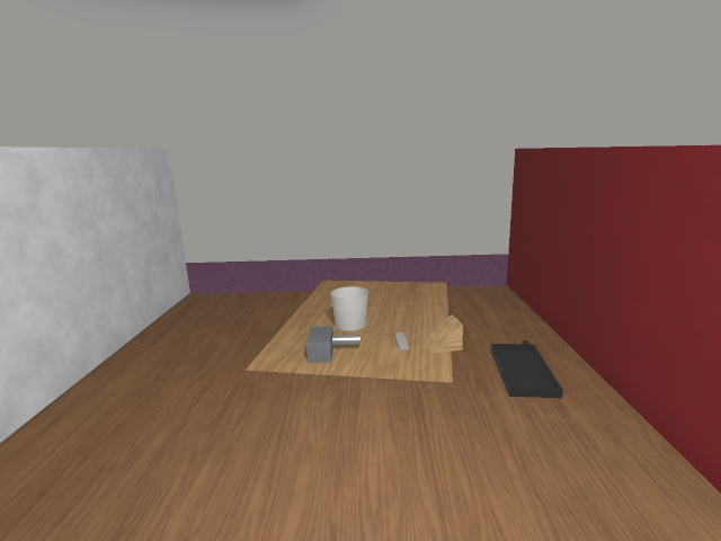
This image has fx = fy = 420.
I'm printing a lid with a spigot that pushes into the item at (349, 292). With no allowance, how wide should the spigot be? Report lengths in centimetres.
9.4 centimeters
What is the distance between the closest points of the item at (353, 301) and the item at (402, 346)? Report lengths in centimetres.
9.3 centimeters
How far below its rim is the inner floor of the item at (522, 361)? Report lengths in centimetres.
1.4 centimeters
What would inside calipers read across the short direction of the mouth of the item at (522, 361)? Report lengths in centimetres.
8.7 centimeters
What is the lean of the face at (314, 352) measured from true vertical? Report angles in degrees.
0°
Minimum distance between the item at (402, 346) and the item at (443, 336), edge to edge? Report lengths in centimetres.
4.0 centimeters
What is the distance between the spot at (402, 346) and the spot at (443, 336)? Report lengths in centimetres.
9.6 centimeters
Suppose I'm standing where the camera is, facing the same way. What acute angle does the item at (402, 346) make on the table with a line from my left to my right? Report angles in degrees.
86°
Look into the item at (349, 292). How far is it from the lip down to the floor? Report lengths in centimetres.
8.5 centimeters
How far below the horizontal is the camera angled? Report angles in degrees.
16°
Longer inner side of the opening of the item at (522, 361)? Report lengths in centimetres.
18.1 centimeters
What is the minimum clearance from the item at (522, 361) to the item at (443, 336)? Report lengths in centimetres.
6.4 centimeters
